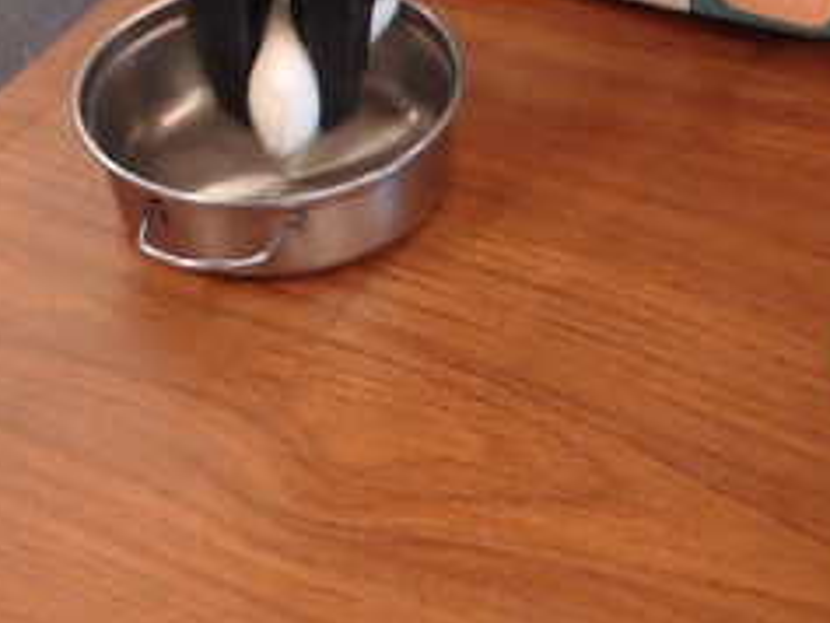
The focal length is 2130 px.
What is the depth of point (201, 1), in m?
0.491
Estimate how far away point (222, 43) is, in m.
0.500
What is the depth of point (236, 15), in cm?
49.4
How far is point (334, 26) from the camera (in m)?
0.496
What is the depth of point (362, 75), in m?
0.509
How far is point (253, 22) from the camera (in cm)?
51.7
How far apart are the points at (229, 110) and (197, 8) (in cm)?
3.0
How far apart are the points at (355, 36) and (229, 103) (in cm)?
3.8
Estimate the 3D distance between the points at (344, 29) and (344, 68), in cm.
1.1
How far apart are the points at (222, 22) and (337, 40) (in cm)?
2.7
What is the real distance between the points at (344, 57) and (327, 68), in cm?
0.6
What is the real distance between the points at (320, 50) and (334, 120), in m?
0.021
